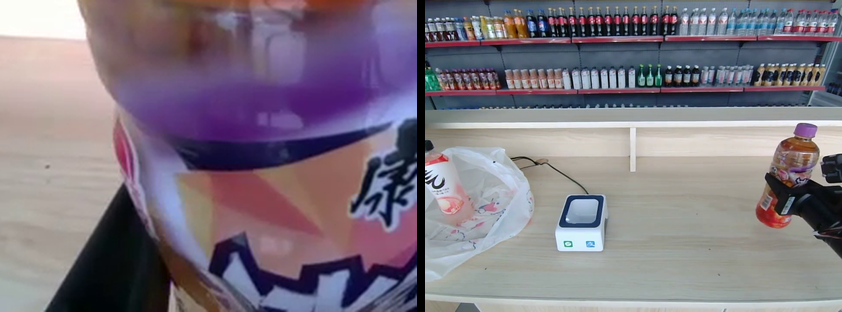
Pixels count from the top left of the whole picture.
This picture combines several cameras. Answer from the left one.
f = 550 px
- viewer distance to the bottle near x=329, y=123: 6.5 cm
- the spot at x=196, y=231 z distance from camera: 8.0 cm
- the spot at x=296, y=120 depth value: 6.5 cm
- direct distance the spot at x=161, y=172–the bottle near x=329, y=123: 2.6 cm
- the spot at x=98, y=297 depth value: 8.7 cm
